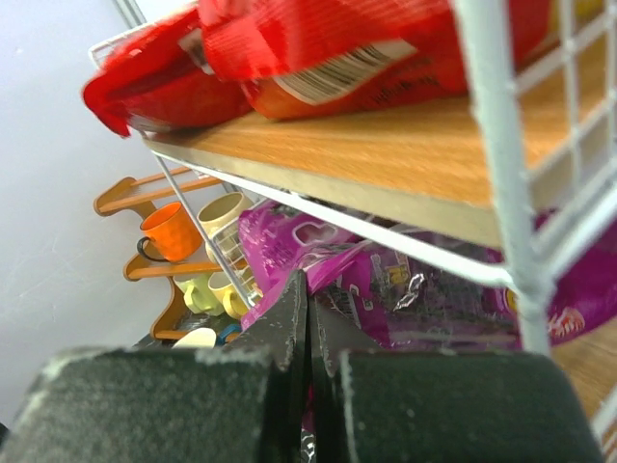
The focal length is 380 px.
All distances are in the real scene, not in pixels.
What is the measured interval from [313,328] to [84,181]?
0.83 metres

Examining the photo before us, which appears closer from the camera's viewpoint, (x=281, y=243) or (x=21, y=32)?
(x=281, y=243)

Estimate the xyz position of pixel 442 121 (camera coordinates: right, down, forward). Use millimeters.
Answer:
(33, -29, 95)

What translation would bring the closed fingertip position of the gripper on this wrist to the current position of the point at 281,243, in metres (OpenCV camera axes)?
(-0.022, -0.013, 0.141)

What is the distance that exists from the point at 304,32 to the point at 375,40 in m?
0.02

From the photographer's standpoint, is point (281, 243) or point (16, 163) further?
point (16, 163)

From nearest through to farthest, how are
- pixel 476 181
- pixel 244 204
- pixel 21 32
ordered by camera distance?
pixel 476 181
pixel 244 204
pixel 21 32

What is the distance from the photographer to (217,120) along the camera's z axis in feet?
0.68

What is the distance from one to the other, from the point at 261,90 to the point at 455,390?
135 millimetres

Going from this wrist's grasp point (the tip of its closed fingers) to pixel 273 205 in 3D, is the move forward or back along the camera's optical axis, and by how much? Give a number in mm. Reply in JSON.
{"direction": "forward", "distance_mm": 180}

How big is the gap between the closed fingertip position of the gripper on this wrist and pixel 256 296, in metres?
0.23

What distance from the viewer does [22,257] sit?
0.72m

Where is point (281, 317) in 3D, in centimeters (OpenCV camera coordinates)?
(-0.8, 2.1, 9.8)

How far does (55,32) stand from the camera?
694 mm

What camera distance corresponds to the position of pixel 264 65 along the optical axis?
0.374 feet

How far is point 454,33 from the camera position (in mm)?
84

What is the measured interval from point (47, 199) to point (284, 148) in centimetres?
79.2

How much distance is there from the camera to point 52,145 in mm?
722

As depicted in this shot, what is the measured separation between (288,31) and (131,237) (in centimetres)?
85.1

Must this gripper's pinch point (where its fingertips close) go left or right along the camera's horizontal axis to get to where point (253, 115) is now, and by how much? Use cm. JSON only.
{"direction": "left", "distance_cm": 2.9}

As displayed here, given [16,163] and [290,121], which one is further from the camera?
[16,163]

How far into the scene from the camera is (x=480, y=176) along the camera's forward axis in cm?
6.8

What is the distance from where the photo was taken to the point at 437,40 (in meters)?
0.09

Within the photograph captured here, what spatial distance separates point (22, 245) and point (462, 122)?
34.25 inches

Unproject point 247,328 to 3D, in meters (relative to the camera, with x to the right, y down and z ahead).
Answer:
(-0.016, 0.022, 0.091)

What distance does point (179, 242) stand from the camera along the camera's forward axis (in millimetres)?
688

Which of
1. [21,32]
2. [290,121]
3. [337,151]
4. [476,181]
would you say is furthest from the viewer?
[21,32]
